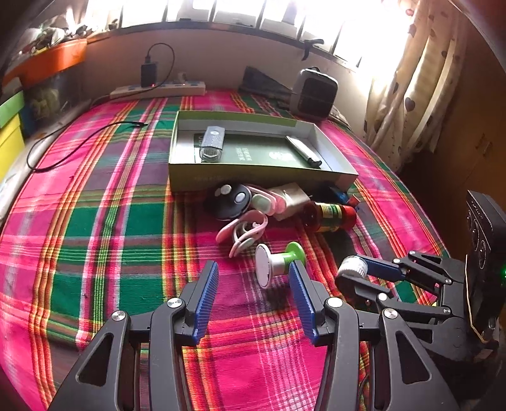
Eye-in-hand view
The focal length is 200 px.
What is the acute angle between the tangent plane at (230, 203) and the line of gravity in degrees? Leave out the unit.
60

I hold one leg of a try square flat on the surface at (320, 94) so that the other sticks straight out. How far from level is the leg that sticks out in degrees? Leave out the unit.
5

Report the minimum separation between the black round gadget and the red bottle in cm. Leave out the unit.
6

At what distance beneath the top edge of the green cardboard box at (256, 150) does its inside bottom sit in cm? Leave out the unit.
3

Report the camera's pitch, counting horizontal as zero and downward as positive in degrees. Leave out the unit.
45

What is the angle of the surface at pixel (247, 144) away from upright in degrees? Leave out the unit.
89

